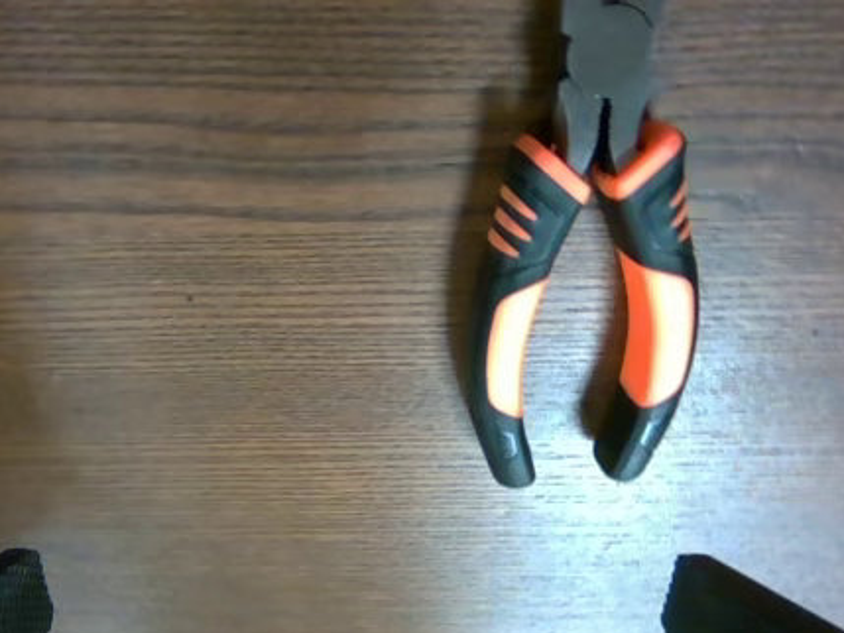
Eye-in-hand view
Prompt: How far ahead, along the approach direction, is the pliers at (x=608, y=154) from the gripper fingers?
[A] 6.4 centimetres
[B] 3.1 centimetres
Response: A

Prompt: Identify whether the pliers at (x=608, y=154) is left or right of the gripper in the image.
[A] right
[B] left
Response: A

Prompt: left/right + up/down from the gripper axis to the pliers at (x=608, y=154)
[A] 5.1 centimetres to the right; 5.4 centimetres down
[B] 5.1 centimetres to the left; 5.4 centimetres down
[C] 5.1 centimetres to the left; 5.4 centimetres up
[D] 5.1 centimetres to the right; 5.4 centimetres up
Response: D

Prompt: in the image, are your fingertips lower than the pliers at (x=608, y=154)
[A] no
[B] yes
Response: B

